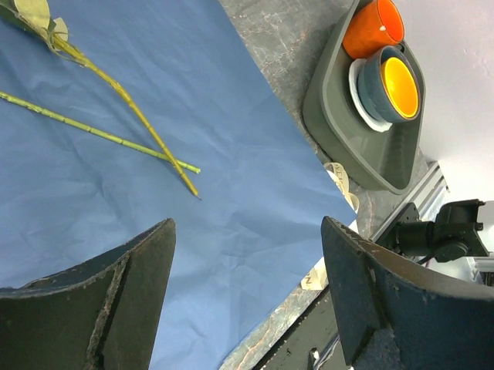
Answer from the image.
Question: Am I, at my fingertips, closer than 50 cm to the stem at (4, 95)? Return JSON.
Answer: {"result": true}

